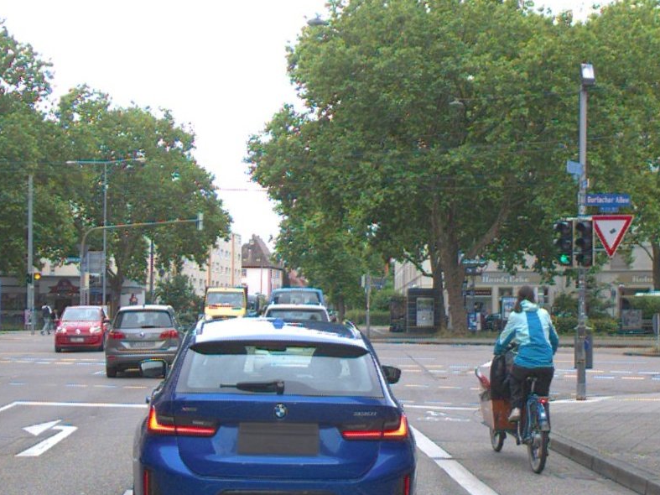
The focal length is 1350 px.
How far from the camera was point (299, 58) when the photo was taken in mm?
71029

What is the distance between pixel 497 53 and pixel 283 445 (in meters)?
60.6

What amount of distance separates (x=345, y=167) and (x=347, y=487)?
5890 centimetres

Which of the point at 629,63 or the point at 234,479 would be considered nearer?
the point at 234,479

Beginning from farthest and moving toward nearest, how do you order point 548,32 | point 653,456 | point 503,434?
point 548,32, point 503,434, point 653,456

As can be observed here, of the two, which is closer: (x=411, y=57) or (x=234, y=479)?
(x=234, y=479)

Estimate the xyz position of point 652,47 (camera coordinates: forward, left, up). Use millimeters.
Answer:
(66428, -15707, 9247)

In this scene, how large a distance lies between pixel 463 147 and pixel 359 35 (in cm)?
1308

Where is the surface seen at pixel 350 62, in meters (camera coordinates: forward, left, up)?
(66.02, -0.99, 8.53)

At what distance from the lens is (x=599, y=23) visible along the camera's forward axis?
67460 mm

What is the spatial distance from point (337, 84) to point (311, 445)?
59774 mm

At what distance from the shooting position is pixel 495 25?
67738mm

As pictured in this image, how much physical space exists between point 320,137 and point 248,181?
435 centimetres

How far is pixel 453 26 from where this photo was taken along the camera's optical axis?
6611cm

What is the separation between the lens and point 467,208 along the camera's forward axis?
77956mm

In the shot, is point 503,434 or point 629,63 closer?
point 503,434

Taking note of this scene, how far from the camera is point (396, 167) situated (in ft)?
217

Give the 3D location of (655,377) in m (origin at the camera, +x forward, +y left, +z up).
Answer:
(30.72, -7.39, -2.83)

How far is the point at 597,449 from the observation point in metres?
14.5

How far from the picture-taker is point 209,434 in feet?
25.5

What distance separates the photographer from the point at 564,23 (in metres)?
65.5

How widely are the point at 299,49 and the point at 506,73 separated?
13.3 meters

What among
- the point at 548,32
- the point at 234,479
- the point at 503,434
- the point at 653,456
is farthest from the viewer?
the point at 548,32
